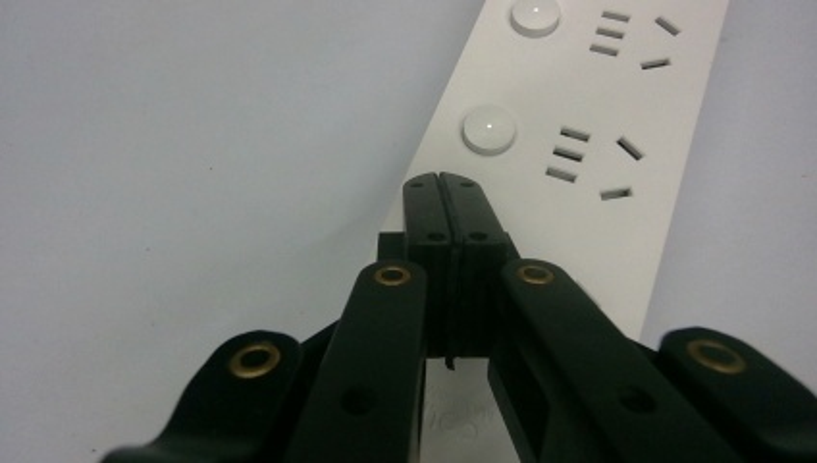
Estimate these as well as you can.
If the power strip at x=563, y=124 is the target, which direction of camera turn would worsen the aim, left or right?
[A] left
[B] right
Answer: [A] left
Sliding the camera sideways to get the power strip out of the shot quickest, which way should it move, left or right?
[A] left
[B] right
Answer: [A] left
